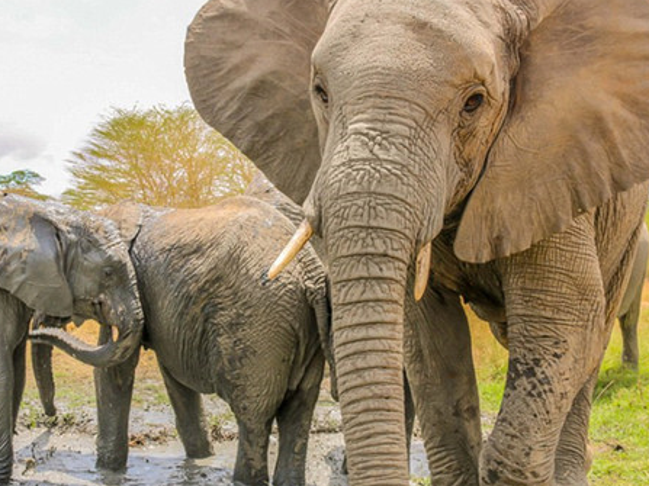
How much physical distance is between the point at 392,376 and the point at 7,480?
175 inches

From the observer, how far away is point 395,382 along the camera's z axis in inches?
106

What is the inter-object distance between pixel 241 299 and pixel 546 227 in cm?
331

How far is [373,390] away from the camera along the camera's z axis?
2.67m

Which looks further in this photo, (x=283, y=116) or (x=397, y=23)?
(x=283, y=116)

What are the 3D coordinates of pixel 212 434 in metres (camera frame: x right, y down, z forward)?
(-0.94, 1.61, 8.12)

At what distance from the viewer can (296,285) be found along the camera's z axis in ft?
20.6

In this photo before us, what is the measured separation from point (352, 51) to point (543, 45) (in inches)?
30.2

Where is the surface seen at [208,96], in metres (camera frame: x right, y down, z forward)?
(-0.47, -0.60, 3.96)

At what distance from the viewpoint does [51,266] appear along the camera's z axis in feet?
21.5

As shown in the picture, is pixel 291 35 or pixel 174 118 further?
pixel 174 118

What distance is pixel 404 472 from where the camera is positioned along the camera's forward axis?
2.67m

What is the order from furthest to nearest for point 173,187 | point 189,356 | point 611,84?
point 173,187, point 189,356, point 611,84

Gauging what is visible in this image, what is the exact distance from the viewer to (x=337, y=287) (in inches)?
109

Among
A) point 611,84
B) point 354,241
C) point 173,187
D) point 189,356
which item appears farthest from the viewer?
point 173,187

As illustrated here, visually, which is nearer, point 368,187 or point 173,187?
point 368,187

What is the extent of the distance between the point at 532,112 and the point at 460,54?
17.7 inches

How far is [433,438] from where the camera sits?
3.98 metres

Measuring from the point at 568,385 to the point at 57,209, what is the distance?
14.0 feet

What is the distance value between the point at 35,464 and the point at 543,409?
4.55 meters

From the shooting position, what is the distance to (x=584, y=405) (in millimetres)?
4461

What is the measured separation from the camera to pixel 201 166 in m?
15.2

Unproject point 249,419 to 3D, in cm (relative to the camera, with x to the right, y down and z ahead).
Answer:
(-49, 114, 622)
